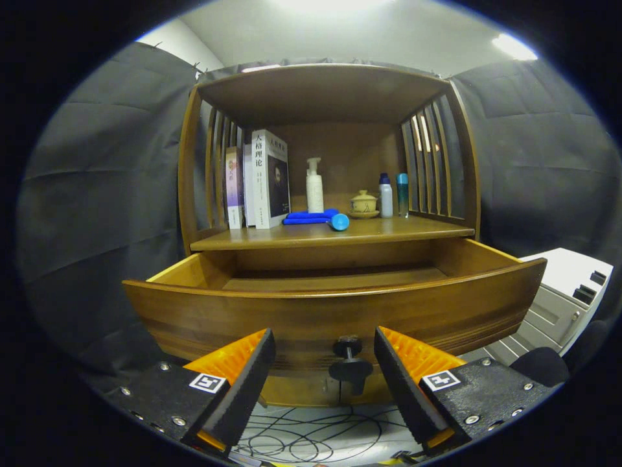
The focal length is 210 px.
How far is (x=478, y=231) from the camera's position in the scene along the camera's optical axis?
297mm

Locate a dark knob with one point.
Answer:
[348, 360]

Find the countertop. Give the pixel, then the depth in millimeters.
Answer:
[290, 237], 347 millimeters

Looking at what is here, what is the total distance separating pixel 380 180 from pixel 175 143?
0.997 meters

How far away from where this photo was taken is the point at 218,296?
164 mm

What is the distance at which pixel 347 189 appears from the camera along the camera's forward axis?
63.7 cm

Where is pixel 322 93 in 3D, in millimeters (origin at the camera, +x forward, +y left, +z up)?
(397, -21, 380)

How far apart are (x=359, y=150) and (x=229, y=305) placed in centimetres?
62.3

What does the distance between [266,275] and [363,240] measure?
25.8 cm

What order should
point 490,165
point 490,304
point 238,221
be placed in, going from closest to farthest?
1. point 490,304
2. point 238,221
3. point 490,165

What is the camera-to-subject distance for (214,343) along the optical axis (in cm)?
17.6

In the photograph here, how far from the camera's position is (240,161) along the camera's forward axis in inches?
19.17

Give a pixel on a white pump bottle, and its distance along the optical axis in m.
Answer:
(315, 185), 0.536 m

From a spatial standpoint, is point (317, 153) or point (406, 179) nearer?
point (406, 179)

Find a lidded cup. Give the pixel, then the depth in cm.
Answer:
[363, 204], 52.2 cm

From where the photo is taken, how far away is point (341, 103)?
0.454 metres

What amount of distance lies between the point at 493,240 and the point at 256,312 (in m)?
1.196

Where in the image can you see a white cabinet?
(562, 298)

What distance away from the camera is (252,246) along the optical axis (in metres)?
0.328

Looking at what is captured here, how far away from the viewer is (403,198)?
0.544 meters

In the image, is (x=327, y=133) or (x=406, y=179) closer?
(x=406, y=179)

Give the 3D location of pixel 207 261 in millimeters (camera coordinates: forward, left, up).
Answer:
(363, 195, -57)
